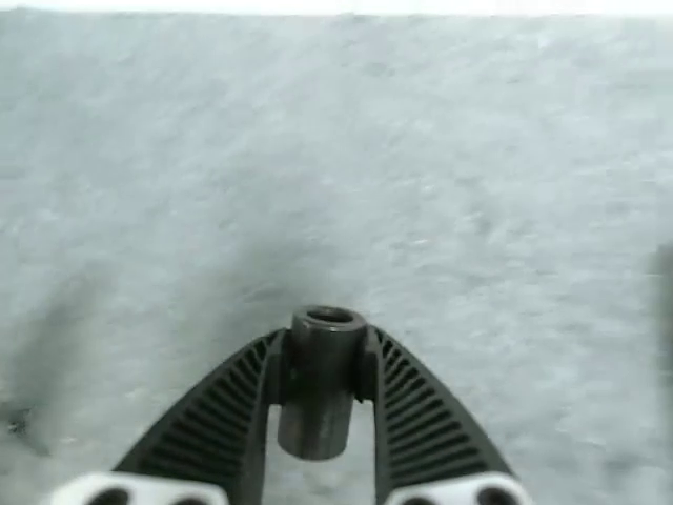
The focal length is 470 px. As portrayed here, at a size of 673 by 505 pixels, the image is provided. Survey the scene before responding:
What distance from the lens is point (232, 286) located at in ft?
1.02

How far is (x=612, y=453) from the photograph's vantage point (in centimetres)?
21.9

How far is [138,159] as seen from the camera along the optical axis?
0.40 meters

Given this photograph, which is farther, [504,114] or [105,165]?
[105,165]

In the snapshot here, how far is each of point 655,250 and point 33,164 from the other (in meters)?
0.49

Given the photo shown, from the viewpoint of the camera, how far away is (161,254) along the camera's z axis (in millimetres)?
341

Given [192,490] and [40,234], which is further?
[40,234]

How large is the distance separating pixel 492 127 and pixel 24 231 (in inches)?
14.69

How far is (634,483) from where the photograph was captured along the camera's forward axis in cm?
21.2

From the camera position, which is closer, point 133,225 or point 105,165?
point 133,225

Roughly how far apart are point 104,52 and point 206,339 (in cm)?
35.9

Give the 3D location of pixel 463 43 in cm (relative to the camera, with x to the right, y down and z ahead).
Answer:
(8.8, -16.2, 36.8)

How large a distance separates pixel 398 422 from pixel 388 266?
201 mm

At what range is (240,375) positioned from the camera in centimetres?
10.5

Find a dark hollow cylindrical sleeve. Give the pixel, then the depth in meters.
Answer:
[321, 382], 0.122 meters

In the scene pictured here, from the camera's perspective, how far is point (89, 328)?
1.062 feet

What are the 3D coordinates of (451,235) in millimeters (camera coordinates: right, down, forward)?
(63, -11, 293)

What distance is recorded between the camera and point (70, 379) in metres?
0.31
